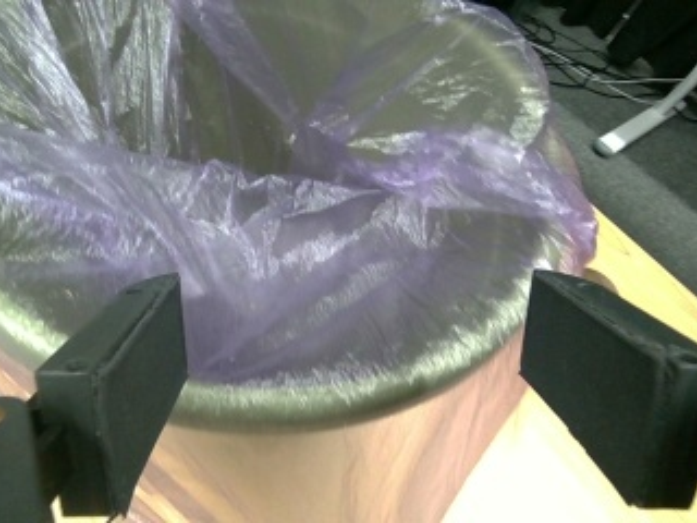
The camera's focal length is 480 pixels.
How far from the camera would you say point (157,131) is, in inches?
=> Roughly 8 in.
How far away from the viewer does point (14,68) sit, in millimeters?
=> Roughly 158 mm.
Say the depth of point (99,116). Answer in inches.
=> Roughly 7 in.
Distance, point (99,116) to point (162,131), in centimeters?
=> Roughly 3 cm.
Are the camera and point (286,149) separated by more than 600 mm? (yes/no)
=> No.
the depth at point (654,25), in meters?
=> Roughly 1.72 m.
